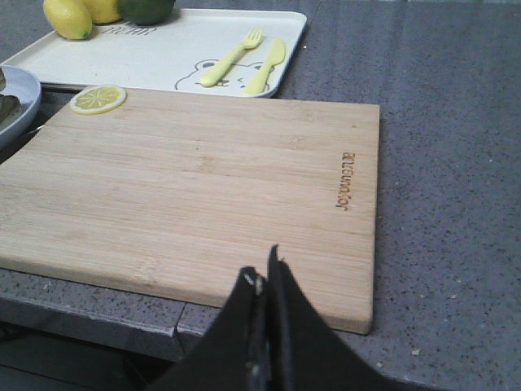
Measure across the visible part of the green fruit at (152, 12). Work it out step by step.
Actual size ≈ 7.9 cm
Edge pixels: (119, 12), (171, 12)
Size in pixels = 171 − 119 = 52 px
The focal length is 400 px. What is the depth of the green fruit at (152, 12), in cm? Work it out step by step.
Depth = focal length × actual size / size in pixels = 400 × 7.9 / 52 = 60.8 cm
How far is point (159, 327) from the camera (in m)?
0.25
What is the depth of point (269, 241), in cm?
27.5
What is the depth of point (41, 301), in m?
0.27
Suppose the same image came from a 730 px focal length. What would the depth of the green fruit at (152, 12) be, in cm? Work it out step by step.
Depth = focal length × actual size / size in pixels = 730 × 7.9 / 52 = 110.9 cm
